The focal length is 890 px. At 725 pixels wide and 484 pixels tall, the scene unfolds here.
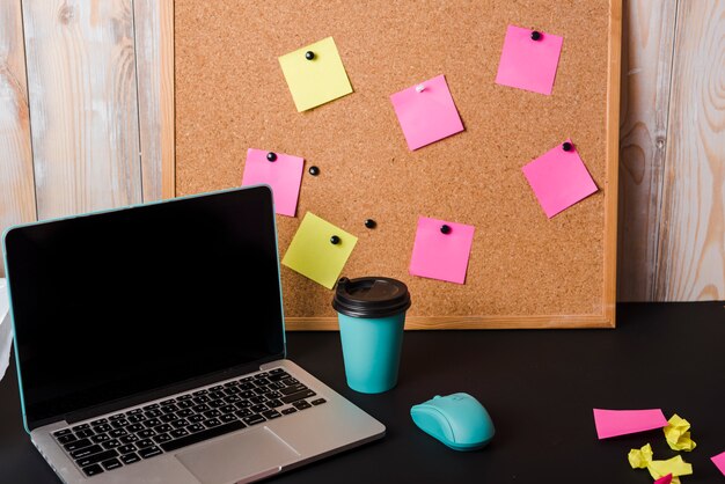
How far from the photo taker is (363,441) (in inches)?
35.3

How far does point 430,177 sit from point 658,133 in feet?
1.05

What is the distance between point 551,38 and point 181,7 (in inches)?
18.4

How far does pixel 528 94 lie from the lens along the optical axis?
113 centimetres

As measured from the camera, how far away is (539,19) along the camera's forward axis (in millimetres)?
1119

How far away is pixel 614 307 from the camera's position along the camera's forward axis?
3.82 ft

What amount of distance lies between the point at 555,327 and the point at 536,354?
83 millimetres

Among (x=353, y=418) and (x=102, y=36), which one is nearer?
(x=353, y=418)

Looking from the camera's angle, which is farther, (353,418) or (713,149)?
(713,149)

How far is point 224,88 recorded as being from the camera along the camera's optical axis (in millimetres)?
1138

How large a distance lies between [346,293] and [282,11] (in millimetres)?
377

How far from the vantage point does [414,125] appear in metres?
1.13

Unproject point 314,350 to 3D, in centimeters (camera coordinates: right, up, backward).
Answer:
(-6, -14, -112)

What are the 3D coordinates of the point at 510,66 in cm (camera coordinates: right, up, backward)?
(19, 22, -112)

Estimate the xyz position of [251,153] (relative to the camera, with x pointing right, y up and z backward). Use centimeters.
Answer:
(-14, 11, -115)

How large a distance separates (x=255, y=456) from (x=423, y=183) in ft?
1.44

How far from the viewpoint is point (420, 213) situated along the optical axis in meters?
1.15

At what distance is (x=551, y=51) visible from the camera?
3.68ft

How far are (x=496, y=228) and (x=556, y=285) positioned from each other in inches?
4.3

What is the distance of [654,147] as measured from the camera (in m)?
1.20
